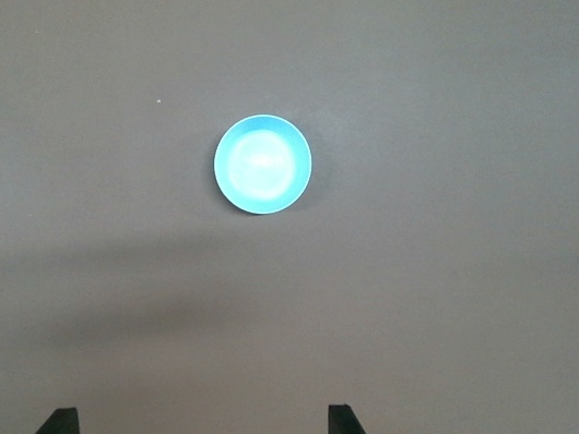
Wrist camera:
<question>For my lab report, what is the width of the blue bowl at x=262, y=156?
[A] 12.4 cm [B] 26.4 cm [C] 18.1 cm [D] 8.5 cm</question>
<answer>[A]</answer>
<question>Tell me how far into the scene the blue bowl at x=262, y=156 sits, measured from the camera.
[A] 94.6 cm [B] 160.1 cm [C] 55.8 cm</question>
<answer>[C]</answer>
